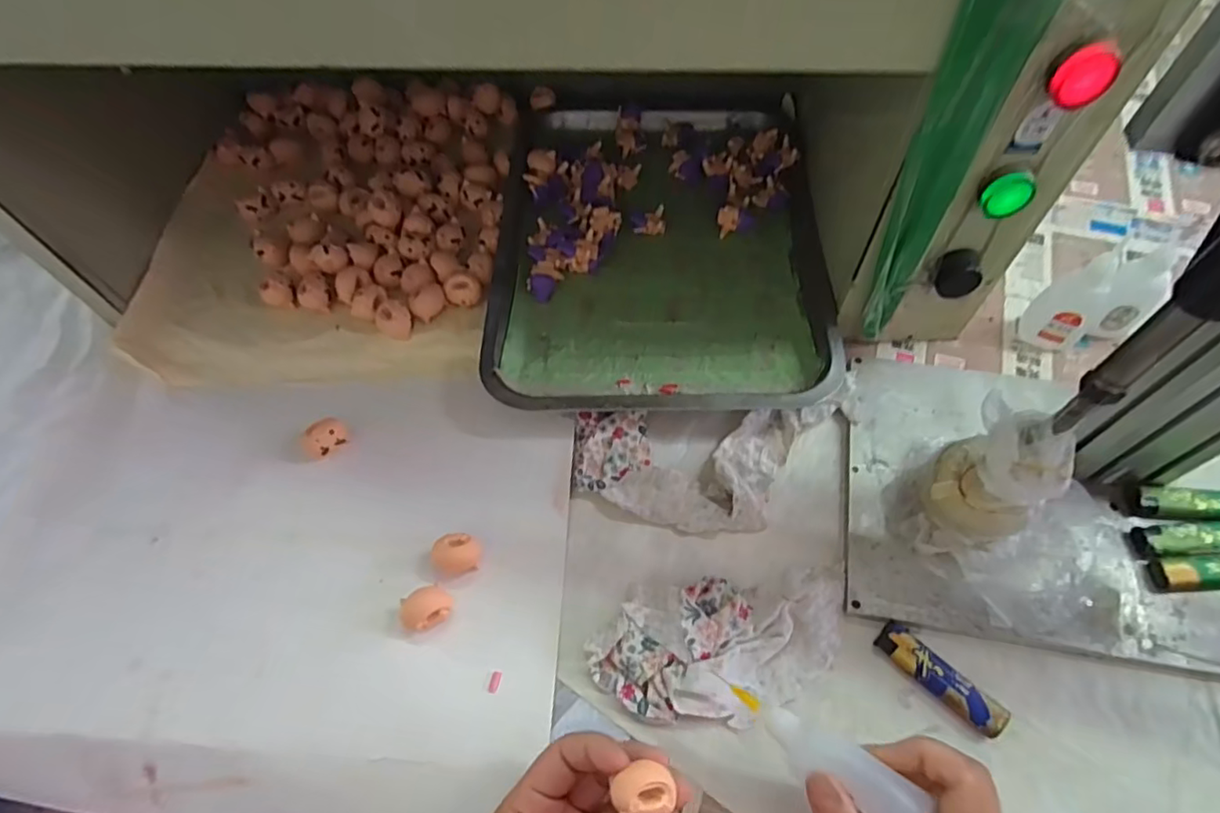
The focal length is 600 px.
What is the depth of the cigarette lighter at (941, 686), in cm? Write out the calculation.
Endpoints: (881, 630), (1003, 730)
Physical size ≈ 9.5 cm
Apparent size = √((1003 − 881)² + (730 − 630)²) = 158 px
Depth = focal length × physical size / apparent size = 600 × 9.5 / 158 = 36.1 cm
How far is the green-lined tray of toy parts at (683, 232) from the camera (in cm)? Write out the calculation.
Endpoints: (486, 307), (836, 307)
Physical size ≈ 29.1 cm
Apparent size = 836 − 486 = 350 px
Depth = focal length × physical size / apparent size = 600 × 29.1 / 350 = 49.9 cm
